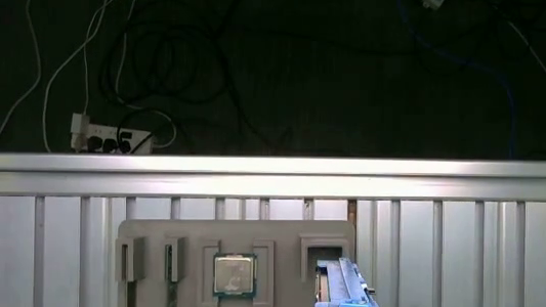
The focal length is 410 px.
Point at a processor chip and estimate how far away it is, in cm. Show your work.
Position in the image: (235, 279)
Edges: (235, 254), (235, 296)
Size in pixels = 296 - 254 = 42 px
Physical size ≈ 3.6 cm
Distance from the camera = focal length × physical size / size in pixels = 410 × 3.6 / 42 = 35.1 cm
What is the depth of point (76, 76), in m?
1.181
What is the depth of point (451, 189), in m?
0.374
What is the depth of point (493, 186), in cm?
37.6
